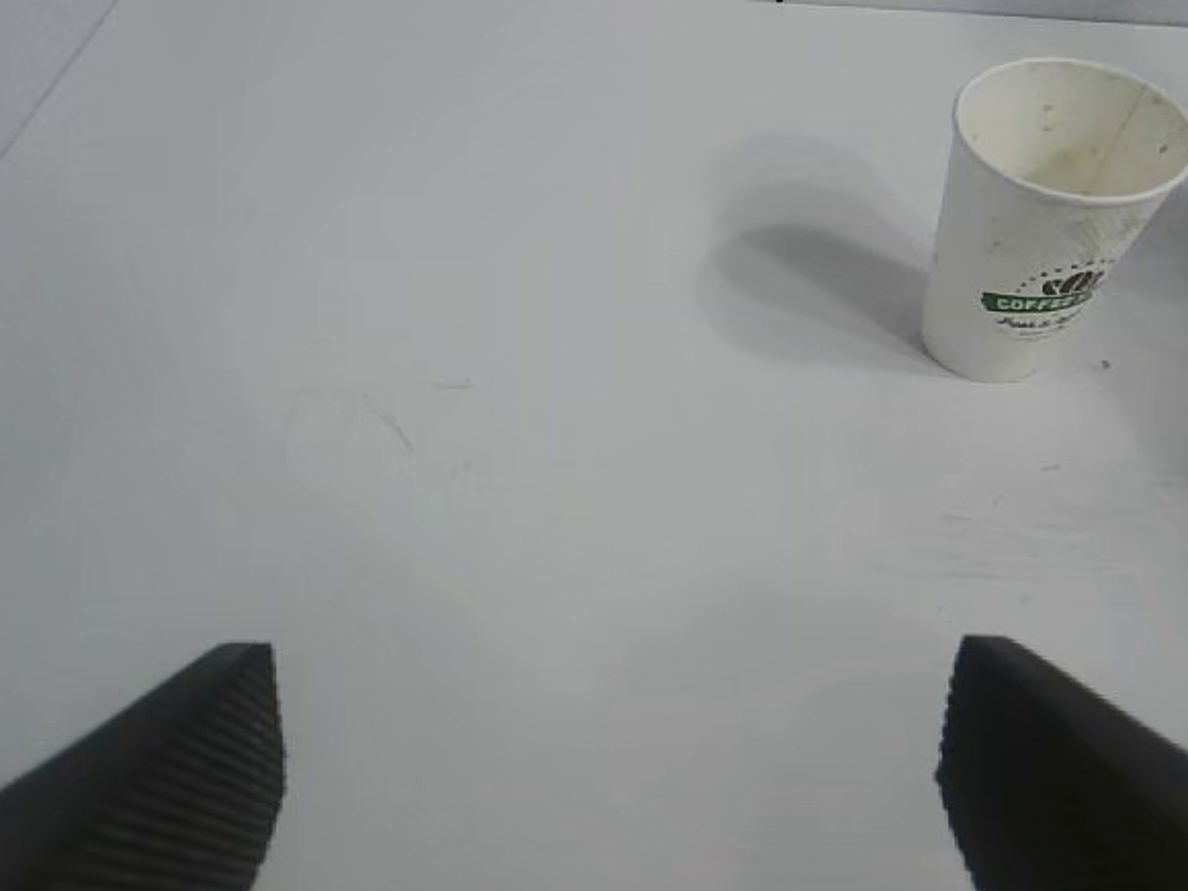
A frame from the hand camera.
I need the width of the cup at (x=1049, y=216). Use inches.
Approx. 3.1in.
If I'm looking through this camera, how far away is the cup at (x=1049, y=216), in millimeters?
Approx. 386mm.
